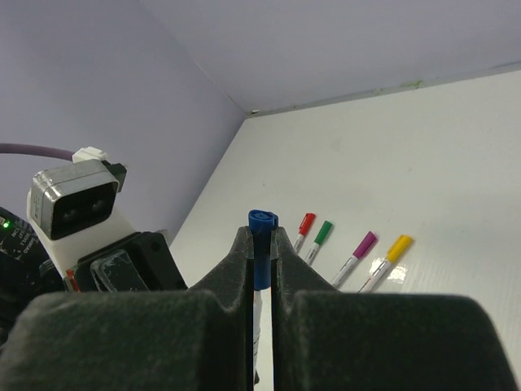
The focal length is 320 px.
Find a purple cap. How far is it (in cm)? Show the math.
Position in the image: (369, 239)
Opposite edges: (356, 257), (374, 234)
Size in the image = √((374 - 356)² + (257 - 234)²) = 29 px
True size ≈ 4.1 cm
Distance from the camera = focal length × true size / size in the image = 320 × 4.1 / 29 = 45.2 cm
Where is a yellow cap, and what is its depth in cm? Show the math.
Position in the image: (404, 240)
Opposite edges: (388, 259), (408, 236)
Size in the image = √((408 - 388)² + (259 - 236)²) = 30 px
True size ≈ 3.9 cm
Distance from the camera = focal length × true size / size in the image = 320 × 3.9 / 30 = 41.6 cm
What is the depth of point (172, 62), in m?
0.81
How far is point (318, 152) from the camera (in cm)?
63.2
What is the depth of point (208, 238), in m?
0.72
